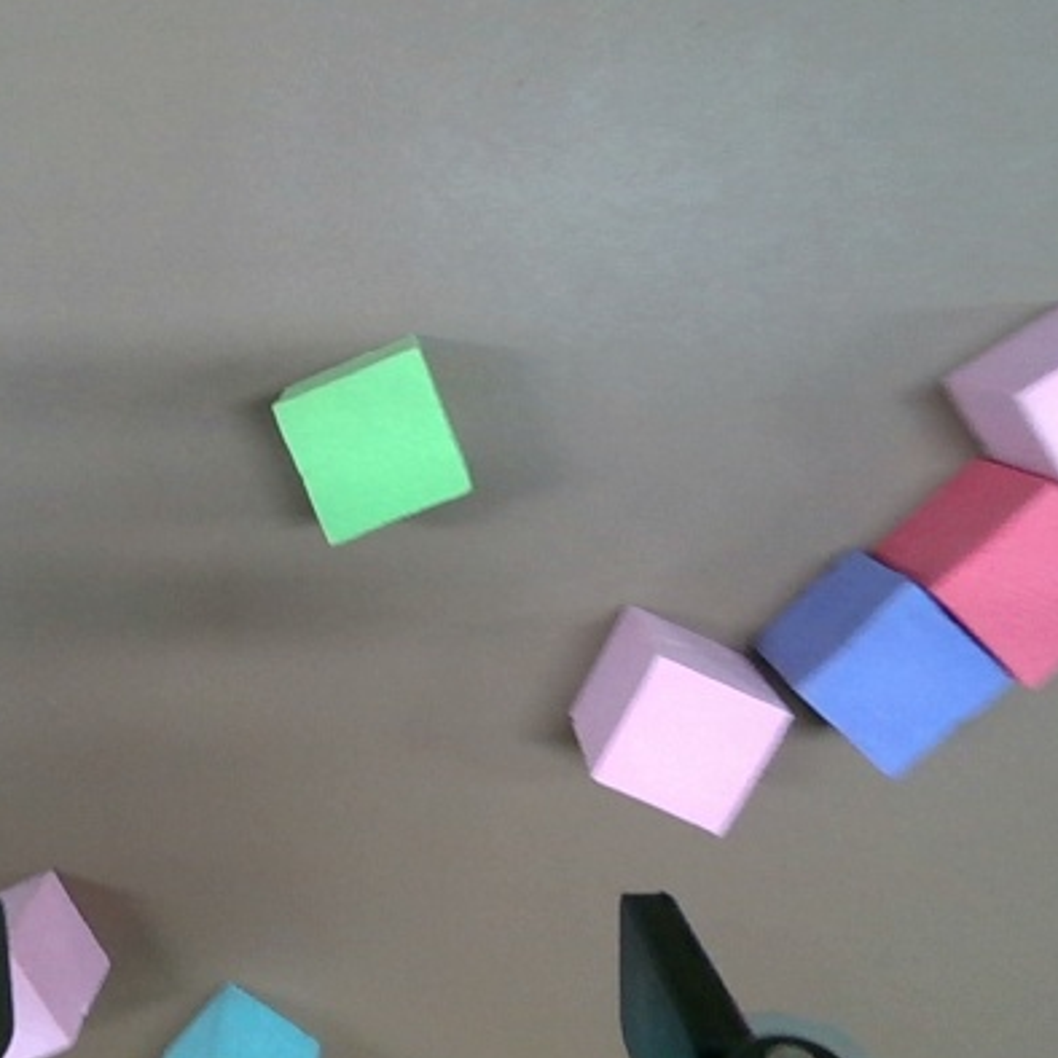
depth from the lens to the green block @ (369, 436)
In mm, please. Approx. 398 mm.
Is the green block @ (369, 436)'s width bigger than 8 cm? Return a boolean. False
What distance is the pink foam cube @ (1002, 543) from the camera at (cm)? Approx. 39.4 cm.
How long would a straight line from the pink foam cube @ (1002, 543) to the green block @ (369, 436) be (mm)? Approx. 245 mm.
